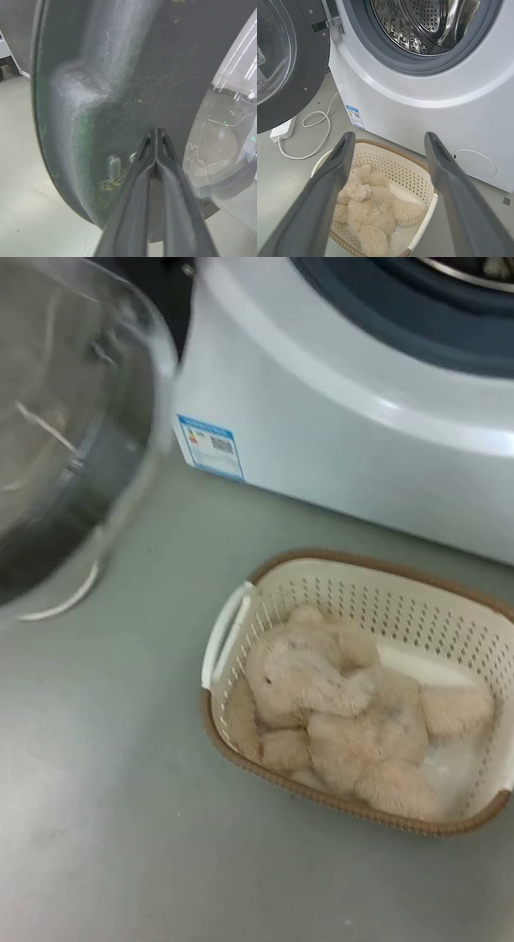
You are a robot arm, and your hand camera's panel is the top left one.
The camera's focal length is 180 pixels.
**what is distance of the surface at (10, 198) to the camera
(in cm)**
76.6 cm

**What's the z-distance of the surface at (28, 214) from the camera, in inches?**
27.5 in

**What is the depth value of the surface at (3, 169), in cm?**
88.9 cm

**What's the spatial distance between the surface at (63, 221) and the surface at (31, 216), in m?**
0.127 m

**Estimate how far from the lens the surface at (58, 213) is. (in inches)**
26.7 in

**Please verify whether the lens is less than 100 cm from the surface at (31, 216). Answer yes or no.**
yes

